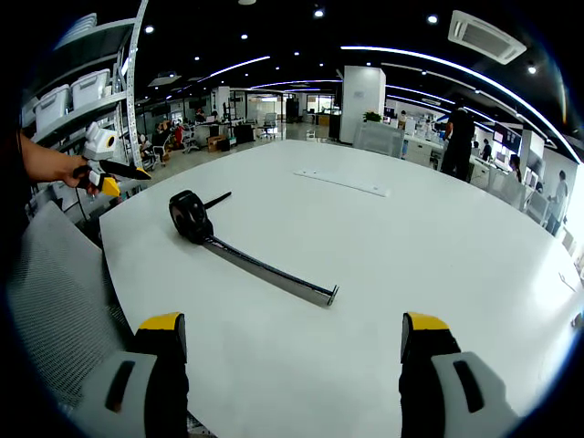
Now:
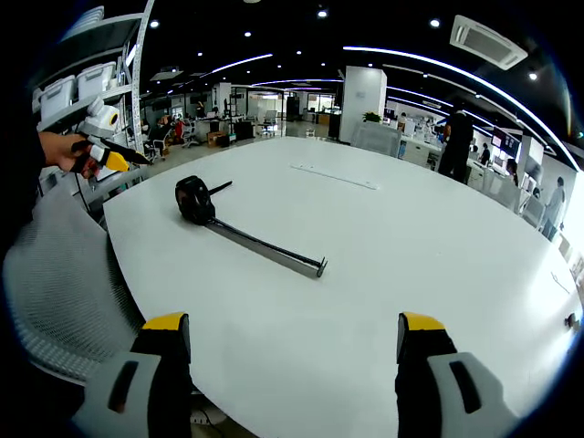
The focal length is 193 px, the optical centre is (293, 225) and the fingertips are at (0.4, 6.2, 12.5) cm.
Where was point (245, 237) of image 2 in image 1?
[245, 259]
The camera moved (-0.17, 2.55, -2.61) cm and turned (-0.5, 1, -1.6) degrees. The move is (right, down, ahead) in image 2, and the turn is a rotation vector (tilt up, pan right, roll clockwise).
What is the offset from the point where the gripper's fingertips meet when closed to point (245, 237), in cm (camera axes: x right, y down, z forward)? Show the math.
Match in image 1: (245, 259)
Lens distortion: small
Without the rotation = (245, 259) rotated by (0.5, -1, 1.6) degrees = (241, 256)
Disparity in y = 256 - 237 = 19 px
Pixels from centre = 256 - 225 = 31 px
Depth = (focal length * move down - pixels from centre * move ahead) / disparity = (193 * 2.55 - 31 * (-2.61)) / 19 = (492.15 - (-80.91)) / 19 = 573.06 / 19 = 30.2 cm
Right of the camera = (x - centre x) * depth / focal length = (245 - 293) * 30.2 / 193 = -7.5 cm
Down from the camera = (y - centre y) * depth / focal length = (237 - 225) * 30.2 / 193 = 1.9 cm
Offset = (right, down, depth) - fingertips = (-7.5, 1.9, 30.2) - (0.4, 6.2, 12.5) = (-7.9, -4.3, 17.7) cm
Between the fingers? no
